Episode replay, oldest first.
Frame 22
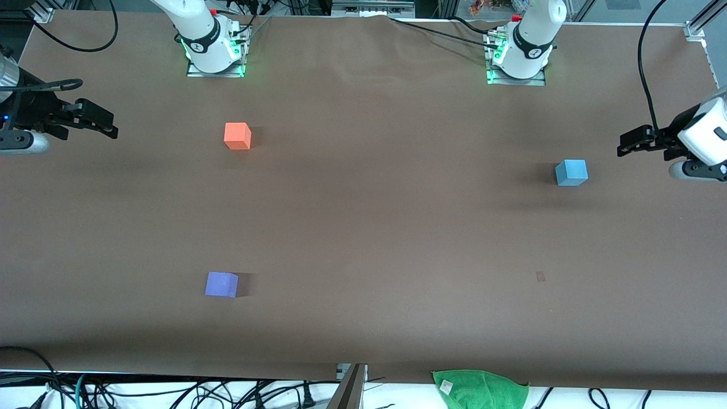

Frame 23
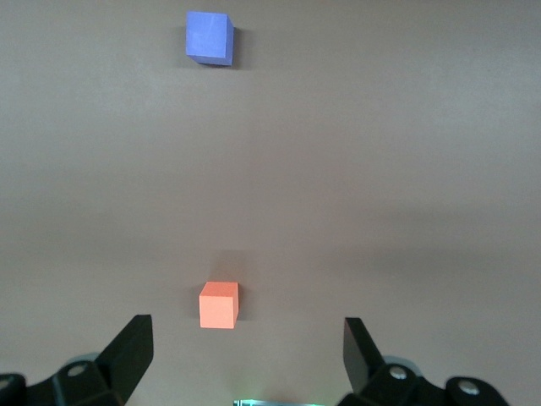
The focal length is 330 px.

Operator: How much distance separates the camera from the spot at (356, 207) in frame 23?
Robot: Around 58.6 centimetres.
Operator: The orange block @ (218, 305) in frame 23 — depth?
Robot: Around 57.7 centimetres.
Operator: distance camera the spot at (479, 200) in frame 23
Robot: Around 57.5 centimetres.
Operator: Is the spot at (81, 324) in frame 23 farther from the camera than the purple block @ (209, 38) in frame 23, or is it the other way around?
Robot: The spot at (81, 324) in frame 23.
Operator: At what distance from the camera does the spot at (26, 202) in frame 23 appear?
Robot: Around 60.6 centimetres.
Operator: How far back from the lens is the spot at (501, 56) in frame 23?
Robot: Around 52.2 centimetres.
